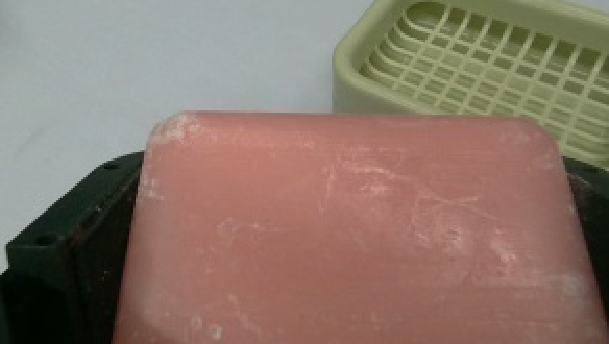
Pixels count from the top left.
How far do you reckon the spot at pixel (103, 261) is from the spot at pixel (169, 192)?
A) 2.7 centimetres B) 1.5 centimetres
B
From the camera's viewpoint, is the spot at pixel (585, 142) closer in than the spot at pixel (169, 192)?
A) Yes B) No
B
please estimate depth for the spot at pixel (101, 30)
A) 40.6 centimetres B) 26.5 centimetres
B
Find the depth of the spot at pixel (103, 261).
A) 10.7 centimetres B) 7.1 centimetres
B
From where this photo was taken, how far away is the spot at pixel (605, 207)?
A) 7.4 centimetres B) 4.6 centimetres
A
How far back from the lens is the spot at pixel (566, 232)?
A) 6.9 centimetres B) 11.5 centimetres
A
